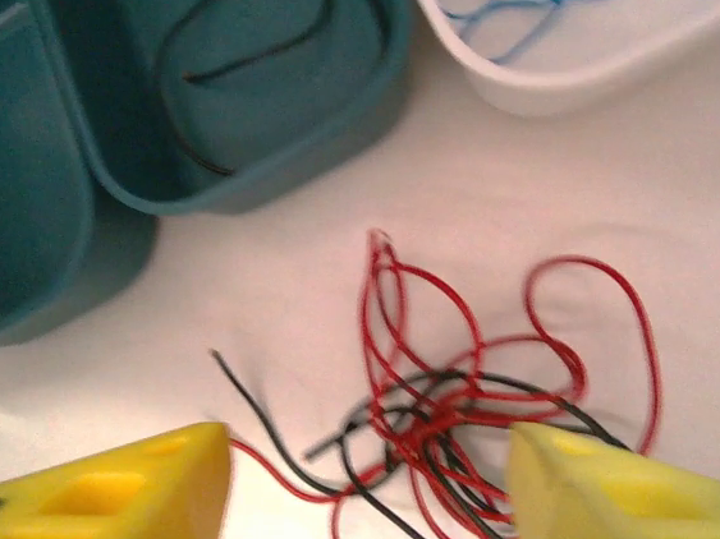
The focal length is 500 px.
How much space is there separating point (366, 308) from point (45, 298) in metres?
0.154

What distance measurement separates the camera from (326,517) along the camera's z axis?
257 millimetres

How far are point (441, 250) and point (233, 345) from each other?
0.413 feet

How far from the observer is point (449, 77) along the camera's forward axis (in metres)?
0.260

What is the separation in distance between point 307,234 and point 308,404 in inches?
3.57

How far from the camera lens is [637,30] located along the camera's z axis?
23.4cm

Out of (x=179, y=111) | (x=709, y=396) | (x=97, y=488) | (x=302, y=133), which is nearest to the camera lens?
(x=97, y=488)

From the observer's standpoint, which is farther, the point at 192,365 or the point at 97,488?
the point at 192,365

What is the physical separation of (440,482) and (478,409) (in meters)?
0.039

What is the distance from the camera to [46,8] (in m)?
0.252

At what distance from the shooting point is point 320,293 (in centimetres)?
26.9

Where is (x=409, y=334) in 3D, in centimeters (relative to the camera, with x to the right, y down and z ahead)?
(2.5, 3.3, 25.4)

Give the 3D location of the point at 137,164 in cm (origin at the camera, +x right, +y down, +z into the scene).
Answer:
(-11.5, -5.4, 25.9)

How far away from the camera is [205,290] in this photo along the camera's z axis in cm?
28.8

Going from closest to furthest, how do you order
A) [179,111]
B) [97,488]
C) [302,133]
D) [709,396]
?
[97,488] < [709,396] < [302,133] < [179,111]

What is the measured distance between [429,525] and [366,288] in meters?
0.118

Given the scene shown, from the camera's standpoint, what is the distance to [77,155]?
9.41 inches

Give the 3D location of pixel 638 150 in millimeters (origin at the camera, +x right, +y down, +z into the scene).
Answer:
(130, -56, 232)

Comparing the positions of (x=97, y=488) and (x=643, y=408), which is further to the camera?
(x=643, y=408)

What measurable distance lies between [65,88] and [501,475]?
0.281 meters

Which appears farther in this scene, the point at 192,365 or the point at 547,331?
the point at 192,365

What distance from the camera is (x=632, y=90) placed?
235 mm

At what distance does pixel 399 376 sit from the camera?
0.832 ft
